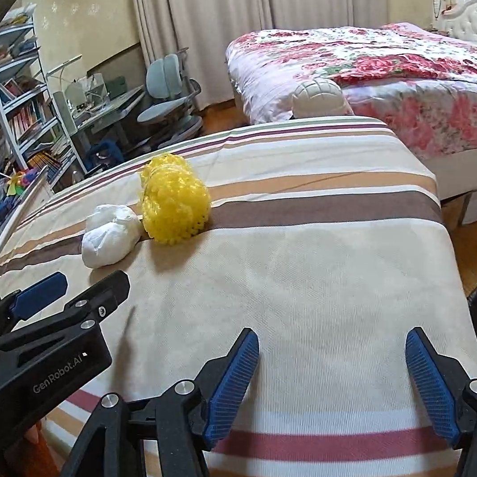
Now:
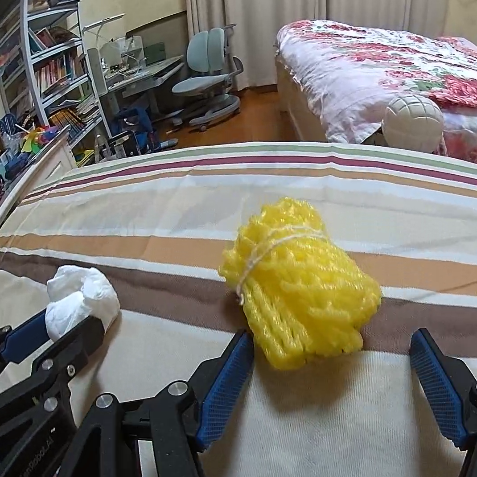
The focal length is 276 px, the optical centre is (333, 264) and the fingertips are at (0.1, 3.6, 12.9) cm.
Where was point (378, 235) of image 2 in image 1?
[242, 172]
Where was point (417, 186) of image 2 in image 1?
[285, 140]
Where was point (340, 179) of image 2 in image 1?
[230, 149]
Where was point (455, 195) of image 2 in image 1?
[319, 138]
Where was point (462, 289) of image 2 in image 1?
[293, 188]
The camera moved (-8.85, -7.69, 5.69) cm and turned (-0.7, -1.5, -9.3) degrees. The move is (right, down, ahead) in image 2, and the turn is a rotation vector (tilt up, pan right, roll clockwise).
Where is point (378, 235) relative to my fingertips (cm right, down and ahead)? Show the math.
Same point in image 1: (242, 172)
Lens distortion: too large to triangulate
Depth ≈ 16.7 cm
Right of the camera = (x − centre x) × depth / focal length = (378 − 333) × 16.7 / 276 = 2.7 cm
Down from the camera = (y − centre y) × depth / focal length = (235 − 264) × 16.7 / 276 = -1.8 cm
From the fingertips = (right, down, depth) − fingertips = (2.7, -1.8, 16.7) − (0.1, 3.6, 12.9) = (2.6, -5.4, 3.8) cm
Would the fingertips close on that exact spot? no
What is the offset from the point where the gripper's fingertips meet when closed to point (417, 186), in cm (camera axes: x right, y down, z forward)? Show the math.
Same point in image 1: (285, 140)
Lens distortion: too large to triangulate
Depth ≈ 20.4 cm
Right of the camera ≈ 6.6 cm
Down from the camera ≈ -6.1 cm
From the fingertips = (right, down, depth) − fingertips = (6.6, -6.1, 20.4) − (0.1, 3.6, 12.9) = (6.5, -9.7, 7.5) cm
Would the fingertips close on that exact spot? no
